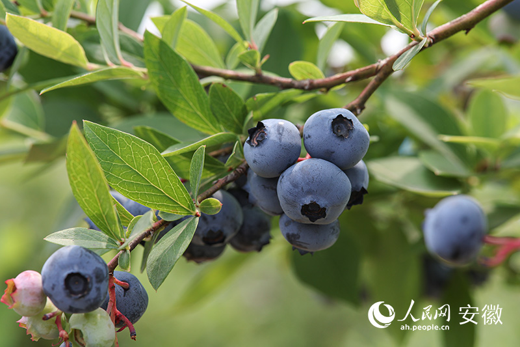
Tell me how wide the cluster of blueberry near <309, 176> is. Give it in cm. A rough figure will do. Answer: approximately 3 cm
Does the blueberry near <313, 191> fit in 3 cm of space side to side? Answer: yes
